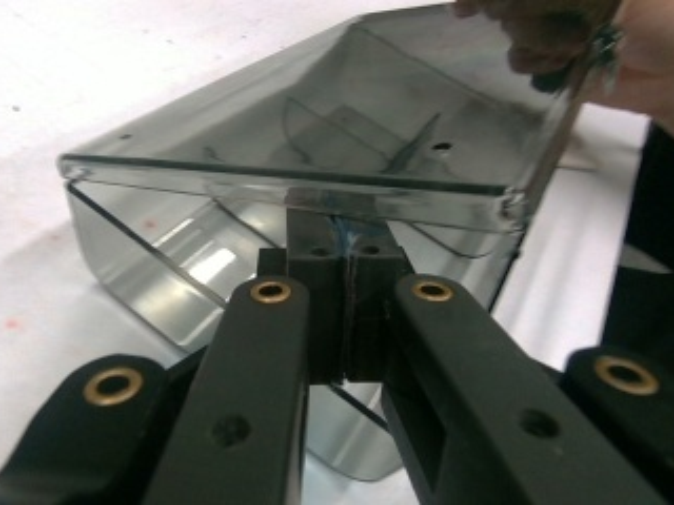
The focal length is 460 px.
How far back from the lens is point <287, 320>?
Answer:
7.1 centimetres
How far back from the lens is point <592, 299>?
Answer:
23.3 centimetres
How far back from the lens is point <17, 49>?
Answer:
22.5 centimetres
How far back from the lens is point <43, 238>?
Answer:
16.3 centimetres
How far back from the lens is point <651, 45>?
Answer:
24.5 centimetres
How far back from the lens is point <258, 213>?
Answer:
20.2 centimetres
